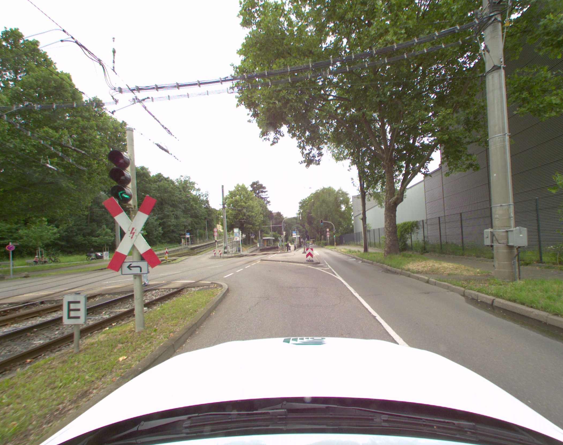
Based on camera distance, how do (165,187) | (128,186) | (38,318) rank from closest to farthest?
(38,318)
(128,186)
(165,187)

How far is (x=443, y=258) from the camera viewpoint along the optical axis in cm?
1500

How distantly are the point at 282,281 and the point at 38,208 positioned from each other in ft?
96.0

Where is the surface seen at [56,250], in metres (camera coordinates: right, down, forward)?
(-39.60, 5.09, 49.22)

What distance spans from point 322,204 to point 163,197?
126ft

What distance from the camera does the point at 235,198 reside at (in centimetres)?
5561

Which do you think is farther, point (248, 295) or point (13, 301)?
point (13, 301)

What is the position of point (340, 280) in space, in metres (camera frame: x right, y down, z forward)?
(2.41, 2.29, 10.18)

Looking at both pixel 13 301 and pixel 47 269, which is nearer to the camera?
pixel 13 301

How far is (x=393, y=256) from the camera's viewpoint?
14.9 metres

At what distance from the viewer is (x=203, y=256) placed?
3849 cm

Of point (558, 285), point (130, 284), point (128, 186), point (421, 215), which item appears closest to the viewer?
point (558, 285)

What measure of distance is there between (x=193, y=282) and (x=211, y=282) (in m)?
1.15

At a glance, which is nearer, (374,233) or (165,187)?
(374,233)

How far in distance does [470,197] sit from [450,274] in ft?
38.9

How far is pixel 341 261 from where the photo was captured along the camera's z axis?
19903 millimetres

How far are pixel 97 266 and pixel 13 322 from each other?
2844cm

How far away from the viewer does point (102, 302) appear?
9.08 m

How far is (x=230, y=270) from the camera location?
15479mm

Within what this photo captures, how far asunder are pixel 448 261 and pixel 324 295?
887cm

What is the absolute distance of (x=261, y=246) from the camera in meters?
72.8

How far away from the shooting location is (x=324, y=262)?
1951cm

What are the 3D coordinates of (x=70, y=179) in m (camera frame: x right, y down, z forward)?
(-19.50, -3.90, 26.09)
